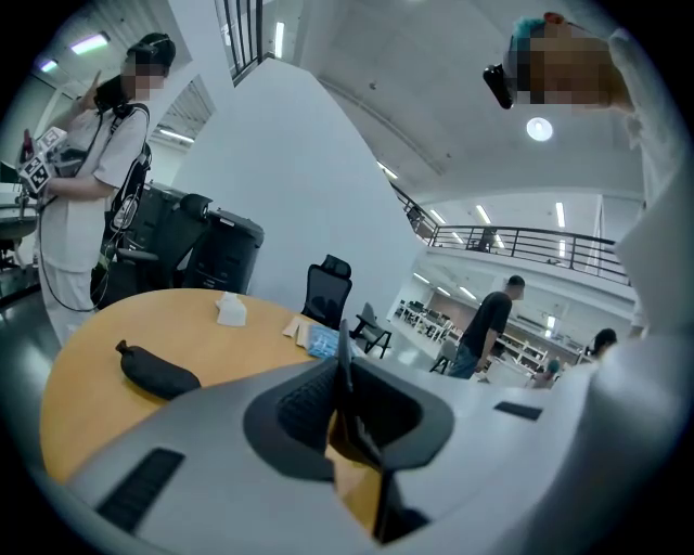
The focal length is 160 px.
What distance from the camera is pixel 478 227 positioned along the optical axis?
363.4 centimetres

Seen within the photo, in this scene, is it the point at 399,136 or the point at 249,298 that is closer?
the point at 249,298

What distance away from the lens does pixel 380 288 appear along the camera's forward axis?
8.984 feet

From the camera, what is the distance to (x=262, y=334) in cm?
52.7

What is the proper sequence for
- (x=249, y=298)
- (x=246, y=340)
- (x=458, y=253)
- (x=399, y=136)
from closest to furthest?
(x=246, y=340), (x=249, y=298), (x=458, y=253), (x=399, y=136)

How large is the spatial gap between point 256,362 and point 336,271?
1.291 m

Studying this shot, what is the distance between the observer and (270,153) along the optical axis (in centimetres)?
166.9

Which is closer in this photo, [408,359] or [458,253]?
[408,359]

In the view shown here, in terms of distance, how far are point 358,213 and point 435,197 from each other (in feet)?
15.533

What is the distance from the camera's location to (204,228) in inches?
33.89

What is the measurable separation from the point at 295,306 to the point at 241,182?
178.0 centimetres

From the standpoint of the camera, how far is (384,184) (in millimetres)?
2337

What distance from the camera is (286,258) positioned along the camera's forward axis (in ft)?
6.799

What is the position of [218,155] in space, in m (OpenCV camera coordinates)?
(-1.557, -1.514, 1.444)

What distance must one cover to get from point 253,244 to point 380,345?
173.9 centimetres

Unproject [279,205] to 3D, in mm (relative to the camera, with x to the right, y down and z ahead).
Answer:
(-816, -906, 1882)

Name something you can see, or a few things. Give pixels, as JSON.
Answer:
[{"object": "calculator", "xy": [344, 368]}]

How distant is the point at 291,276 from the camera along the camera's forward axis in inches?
84.62
